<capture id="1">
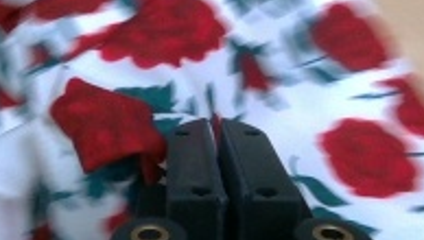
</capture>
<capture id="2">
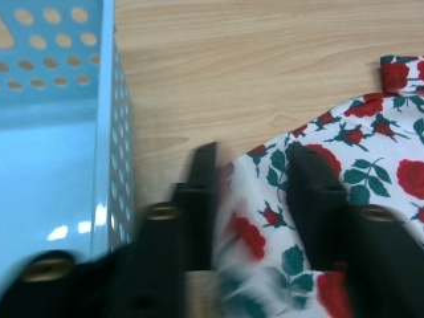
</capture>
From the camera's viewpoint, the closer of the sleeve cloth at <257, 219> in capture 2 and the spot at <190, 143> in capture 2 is the sleeve cloth at <257, 219> in capture 2.
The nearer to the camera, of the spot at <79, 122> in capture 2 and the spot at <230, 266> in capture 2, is the spot at <230, 266> in capture 2.
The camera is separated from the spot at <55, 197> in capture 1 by 11.5 centimeters.
